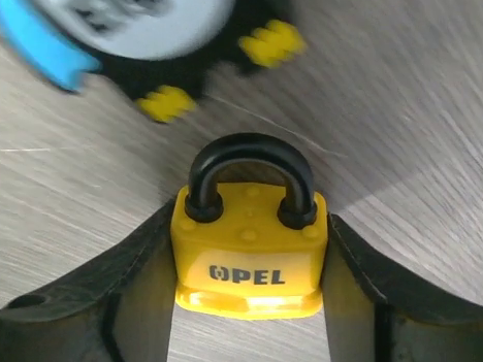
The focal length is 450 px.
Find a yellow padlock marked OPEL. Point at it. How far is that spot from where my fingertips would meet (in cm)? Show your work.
Where the fingertips would meet: pixel (250, 216), depth: about 14.9 cm
Yellow padlock marked OPEL: pixel (249, 226), depth: about 12.4 cm
Ahead = object depth - fingertip depth = 12.4 - 14.9 = -2.5 cm
Right of the fingertips: about 0.0 cm
Down from the fingertips: about 0.0 cm
Distance = sqrt(ahead^2 + right^2 + down^2) = sqrt((-2.5)^2 + 0.0^2 + 0.0^2) = 2.5 cm
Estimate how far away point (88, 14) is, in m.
0.07
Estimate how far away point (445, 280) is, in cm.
20.8
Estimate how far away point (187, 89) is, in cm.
8.9
